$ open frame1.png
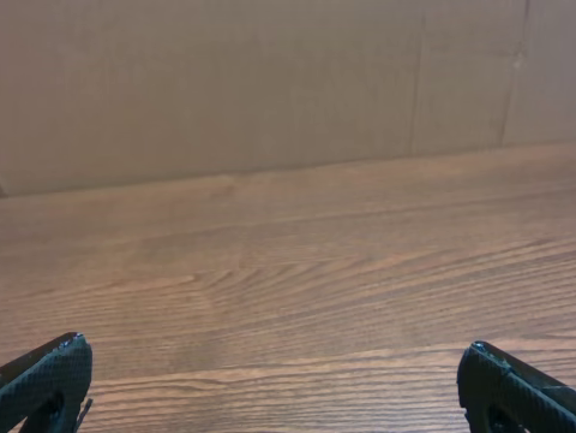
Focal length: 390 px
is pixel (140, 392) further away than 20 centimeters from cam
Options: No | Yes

Yes

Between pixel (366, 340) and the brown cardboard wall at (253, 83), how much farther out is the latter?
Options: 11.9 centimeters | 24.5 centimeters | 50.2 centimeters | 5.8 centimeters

24.5 centimeters

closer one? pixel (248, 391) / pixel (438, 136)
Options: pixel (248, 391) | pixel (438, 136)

pixel (248, 391)

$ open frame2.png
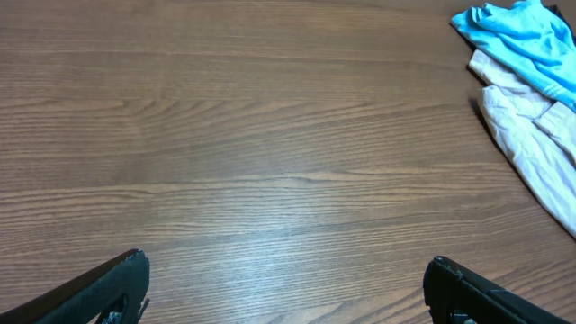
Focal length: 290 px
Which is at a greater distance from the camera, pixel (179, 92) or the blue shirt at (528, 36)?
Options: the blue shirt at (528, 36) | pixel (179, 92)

the blue shirt at (528, 36)

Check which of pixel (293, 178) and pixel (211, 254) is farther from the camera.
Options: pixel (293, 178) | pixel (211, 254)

pixel (293, 178)

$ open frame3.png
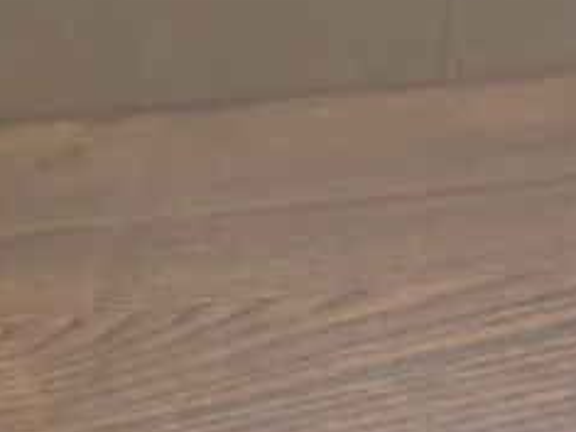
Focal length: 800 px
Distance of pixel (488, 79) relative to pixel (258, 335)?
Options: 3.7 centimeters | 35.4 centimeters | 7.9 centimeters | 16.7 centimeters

35.4 centimeters

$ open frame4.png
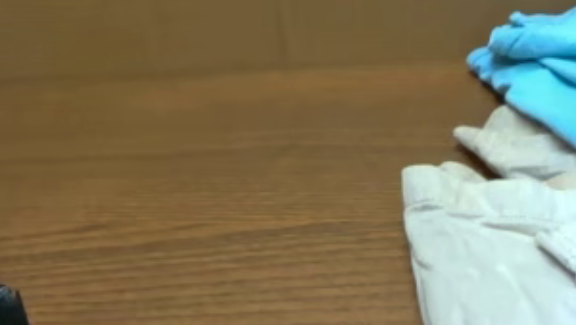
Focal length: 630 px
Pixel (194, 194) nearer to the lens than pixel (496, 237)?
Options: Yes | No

No

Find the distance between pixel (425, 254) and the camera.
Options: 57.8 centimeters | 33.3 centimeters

33.3 centimeters

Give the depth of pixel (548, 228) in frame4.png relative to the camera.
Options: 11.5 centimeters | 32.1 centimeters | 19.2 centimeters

32.1 centimeters

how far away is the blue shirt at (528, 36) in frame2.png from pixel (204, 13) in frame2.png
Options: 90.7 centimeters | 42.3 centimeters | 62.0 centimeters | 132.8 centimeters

62.0 centimeters

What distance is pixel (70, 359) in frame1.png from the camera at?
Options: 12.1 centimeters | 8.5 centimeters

8.5 centimeters

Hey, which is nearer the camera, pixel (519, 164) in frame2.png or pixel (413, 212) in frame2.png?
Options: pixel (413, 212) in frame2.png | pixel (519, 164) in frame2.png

pixel (413, 212) in frame2.png

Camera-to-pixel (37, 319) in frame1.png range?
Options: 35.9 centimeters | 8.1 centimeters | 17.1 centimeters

35.9 centimeters

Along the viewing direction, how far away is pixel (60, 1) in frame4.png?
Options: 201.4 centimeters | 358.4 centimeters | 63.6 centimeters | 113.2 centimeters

63.6 centimeters

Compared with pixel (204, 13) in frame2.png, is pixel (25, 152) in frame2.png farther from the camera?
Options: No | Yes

No

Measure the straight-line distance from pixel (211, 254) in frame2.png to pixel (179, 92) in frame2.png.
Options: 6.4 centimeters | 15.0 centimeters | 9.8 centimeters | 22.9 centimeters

22.9 centimeters

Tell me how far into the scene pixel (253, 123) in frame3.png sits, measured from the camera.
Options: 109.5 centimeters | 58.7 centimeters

58.7 centimeters

